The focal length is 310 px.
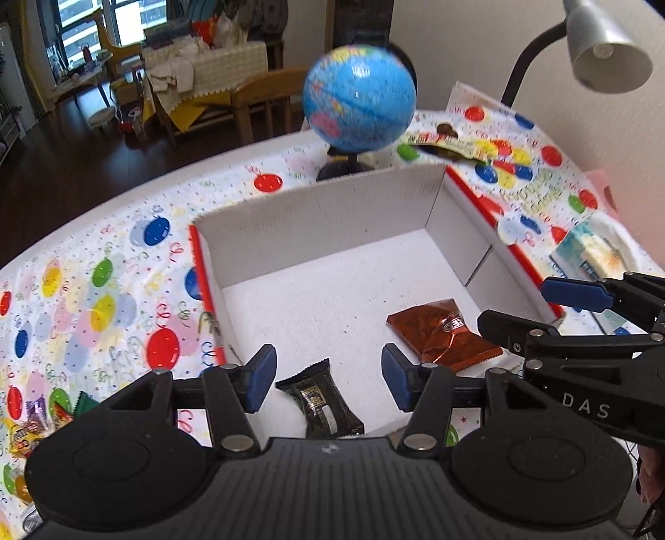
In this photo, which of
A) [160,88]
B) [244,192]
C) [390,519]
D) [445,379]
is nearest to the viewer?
[390,519]

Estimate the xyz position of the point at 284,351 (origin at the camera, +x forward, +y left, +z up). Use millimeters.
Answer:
(304, 44, -75)

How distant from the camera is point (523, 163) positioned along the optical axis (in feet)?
1.58

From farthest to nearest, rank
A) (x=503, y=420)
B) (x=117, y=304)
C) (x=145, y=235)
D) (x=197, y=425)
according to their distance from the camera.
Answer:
(x=145, y=235)
(x=117, y=304)
(x=197, y=425)
(x=503, y=420)

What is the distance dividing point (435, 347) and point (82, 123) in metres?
3.60

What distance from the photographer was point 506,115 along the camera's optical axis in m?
0.49

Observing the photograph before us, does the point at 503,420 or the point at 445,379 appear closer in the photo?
the point at 503,420

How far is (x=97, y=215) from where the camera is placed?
39.9cm

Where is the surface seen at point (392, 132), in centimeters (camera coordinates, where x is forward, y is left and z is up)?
(32.2, -7.2, 16.4)

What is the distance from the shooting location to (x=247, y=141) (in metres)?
0.76

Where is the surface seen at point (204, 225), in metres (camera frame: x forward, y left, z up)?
(0.261, 0.112, 0.046)

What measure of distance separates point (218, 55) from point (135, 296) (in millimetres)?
1665

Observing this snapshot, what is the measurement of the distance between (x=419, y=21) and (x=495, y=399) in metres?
1.10

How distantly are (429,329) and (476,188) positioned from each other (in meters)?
0.30

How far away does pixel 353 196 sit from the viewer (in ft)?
1.02

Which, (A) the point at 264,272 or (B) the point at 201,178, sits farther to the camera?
(B) the point at 201,178

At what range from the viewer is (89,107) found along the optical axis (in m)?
2.28

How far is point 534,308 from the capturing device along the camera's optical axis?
0.25 meters

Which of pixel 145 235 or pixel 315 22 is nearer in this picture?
pixel 145 235

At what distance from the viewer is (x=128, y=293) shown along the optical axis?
0.33 metres

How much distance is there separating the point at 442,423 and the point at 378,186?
28.0 cm

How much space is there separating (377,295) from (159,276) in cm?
26.3

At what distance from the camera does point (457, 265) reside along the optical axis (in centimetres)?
35.8
